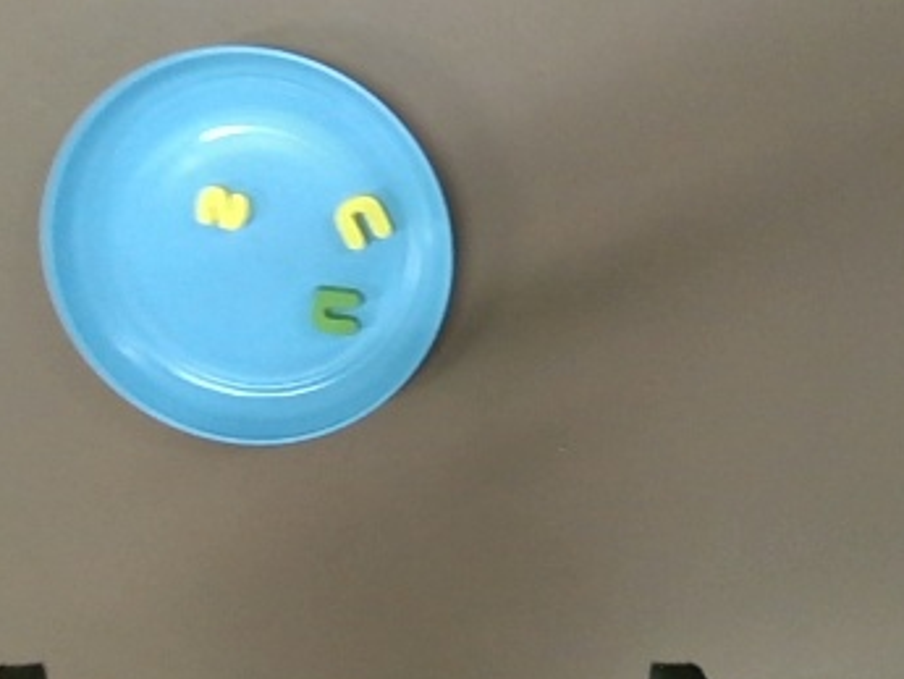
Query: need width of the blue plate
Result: About 19.7 cm.
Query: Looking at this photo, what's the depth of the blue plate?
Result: About 50.5 cm.
